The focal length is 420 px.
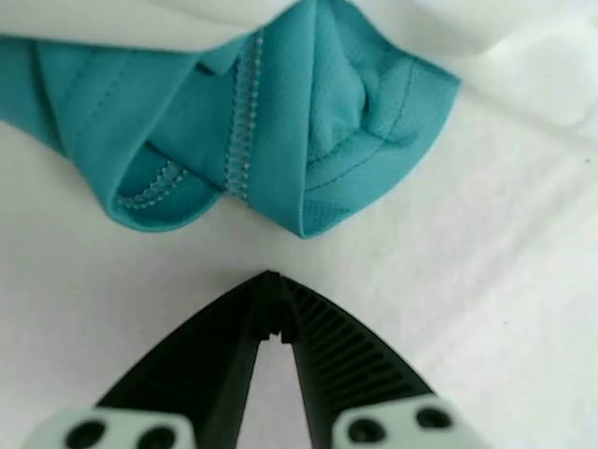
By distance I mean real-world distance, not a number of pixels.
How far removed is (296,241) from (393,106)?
0.04 metres

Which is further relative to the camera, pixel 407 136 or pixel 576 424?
pixel 576 424

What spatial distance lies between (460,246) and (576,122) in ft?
0.13

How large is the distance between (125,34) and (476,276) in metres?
0.10

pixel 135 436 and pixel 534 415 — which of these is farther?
pixel 534 415

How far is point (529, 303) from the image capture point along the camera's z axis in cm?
11.4

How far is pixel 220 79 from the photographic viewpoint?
0.10 metres

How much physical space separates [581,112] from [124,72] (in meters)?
0.10

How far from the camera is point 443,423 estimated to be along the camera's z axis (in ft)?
0.24

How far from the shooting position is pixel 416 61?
0.10 metres

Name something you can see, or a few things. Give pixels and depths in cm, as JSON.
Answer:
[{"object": "crumpled teal shirt", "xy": [280, 122], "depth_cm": 9.5}]

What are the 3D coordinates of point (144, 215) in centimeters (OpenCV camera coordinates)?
(-3.9, -0.2, 10.5)

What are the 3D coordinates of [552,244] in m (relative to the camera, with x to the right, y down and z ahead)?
(0.066, 0.005, 0.110)

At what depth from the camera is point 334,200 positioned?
10.7 cm

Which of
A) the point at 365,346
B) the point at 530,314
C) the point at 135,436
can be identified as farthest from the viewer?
the point at 530,314

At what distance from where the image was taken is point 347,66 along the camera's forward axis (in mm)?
97

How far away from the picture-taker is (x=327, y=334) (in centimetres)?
9.9

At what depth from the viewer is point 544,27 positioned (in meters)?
0.10
